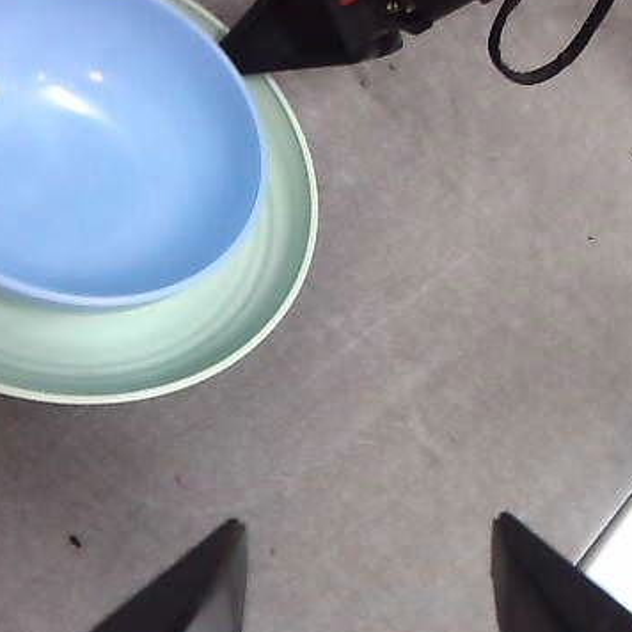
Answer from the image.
Question: Is the bowl near 57,126 on the gripper's right or left side?
Answer: left

Question: How far ahead, along the approach direction, is the bowl near 57,126 from the gripper fingers, in millimeters? A rough figure will do. Digits only.
Answer: 245

